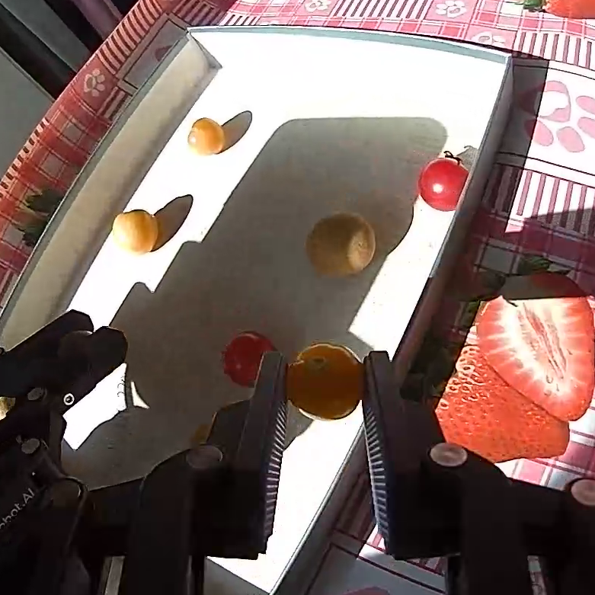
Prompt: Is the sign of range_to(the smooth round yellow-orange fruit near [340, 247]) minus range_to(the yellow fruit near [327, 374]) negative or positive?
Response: positive

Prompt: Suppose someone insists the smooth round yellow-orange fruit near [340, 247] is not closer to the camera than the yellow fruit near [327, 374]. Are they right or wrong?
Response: right

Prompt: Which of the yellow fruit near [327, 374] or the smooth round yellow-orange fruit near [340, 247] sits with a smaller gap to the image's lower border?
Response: the yellow fruit

